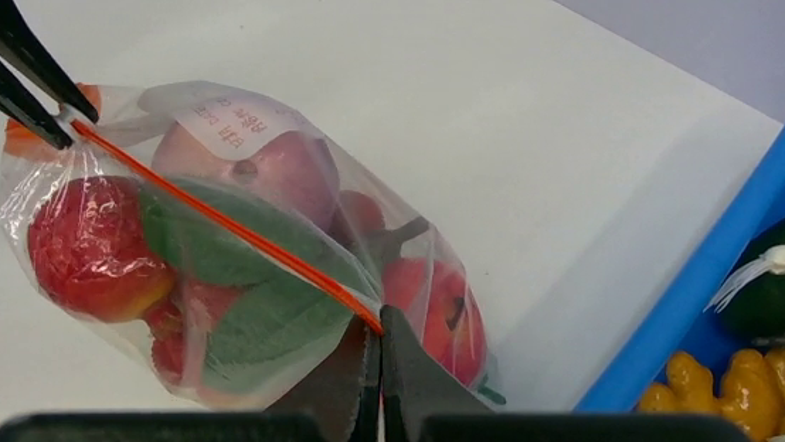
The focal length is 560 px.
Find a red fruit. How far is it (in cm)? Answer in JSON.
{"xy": [92, 261], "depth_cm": 22.3}
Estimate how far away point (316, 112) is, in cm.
50.5
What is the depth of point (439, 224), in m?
0.435
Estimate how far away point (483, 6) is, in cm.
59.1
